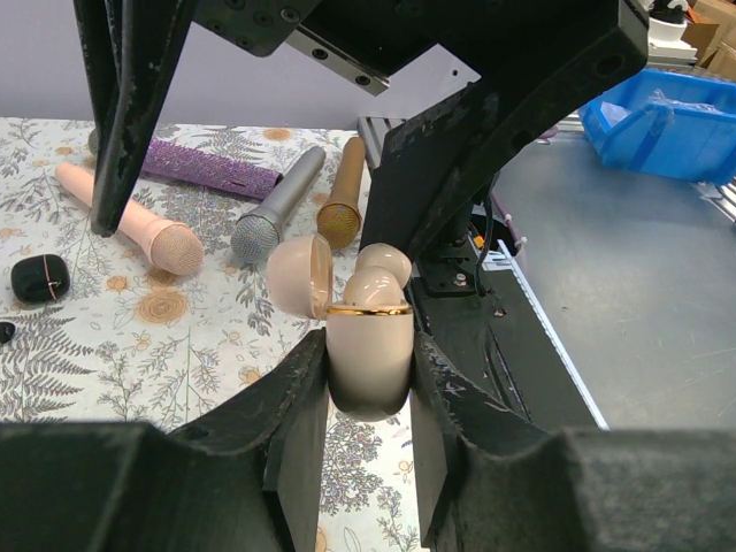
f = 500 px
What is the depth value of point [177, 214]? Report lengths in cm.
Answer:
About 56.7 cm.
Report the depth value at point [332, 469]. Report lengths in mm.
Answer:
About 364 mm.
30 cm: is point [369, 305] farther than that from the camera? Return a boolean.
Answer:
False
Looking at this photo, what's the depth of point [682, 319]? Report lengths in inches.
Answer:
About 21.0 in.
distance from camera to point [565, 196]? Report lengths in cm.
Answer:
About 69.7 cm.
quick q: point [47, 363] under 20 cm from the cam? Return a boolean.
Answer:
False
